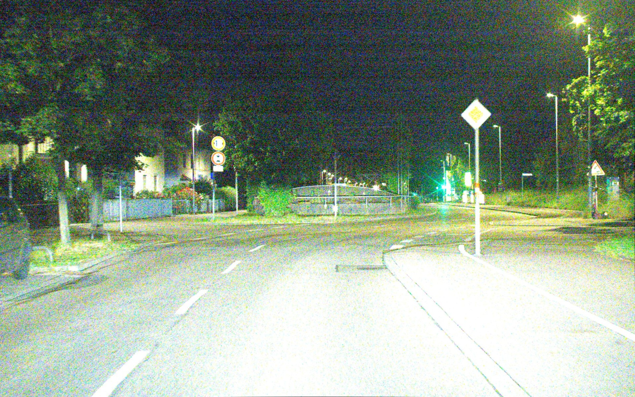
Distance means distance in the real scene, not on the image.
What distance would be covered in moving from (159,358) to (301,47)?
4358 centimetres

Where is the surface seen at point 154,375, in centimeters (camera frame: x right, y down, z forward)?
(-124, 139, 875)

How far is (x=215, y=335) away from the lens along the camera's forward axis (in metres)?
10.9

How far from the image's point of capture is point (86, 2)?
78.8 ft

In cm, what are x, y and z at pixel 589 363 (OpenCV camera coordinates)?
(220, 135, 910)

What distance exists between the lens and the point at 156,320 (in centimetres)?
1214

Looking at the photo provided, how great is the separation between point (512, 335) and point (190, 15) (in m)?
25.1

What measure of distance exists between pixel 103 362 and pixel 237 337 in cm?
187

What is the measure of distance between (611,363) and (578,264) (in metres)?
9.77

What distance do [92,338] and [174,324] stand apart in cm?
107

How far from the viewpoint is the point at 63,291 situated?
16.4m

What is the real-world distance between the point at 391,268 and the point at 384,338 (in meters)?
8.75

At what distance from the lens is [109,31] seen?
73.7 feet

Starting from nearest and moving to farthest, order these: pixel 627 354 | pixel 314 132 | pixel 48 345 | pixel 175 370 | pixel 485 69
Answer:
pixel 175 370, pixel 627 354, pixel 48 345, pixel 485 69, pixel 314 132

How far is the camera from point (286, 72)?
169 ft

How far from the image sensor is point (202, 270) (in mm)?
19347

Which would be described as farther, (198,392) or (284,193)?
(284,193)

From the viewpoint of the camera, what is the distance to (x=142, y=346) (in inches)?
402

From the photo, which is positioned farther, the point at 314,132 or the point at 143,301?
the point at 314,132

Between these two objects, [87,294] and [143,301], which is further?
[87,294]

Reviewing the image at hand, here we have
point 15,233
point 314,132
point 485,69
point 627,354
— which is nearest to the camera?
point 627,354

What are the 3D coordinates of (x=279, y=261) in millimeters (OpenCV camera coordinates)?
(-667, 1232, 20910)

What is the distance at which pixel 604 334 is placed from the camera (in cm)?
1069
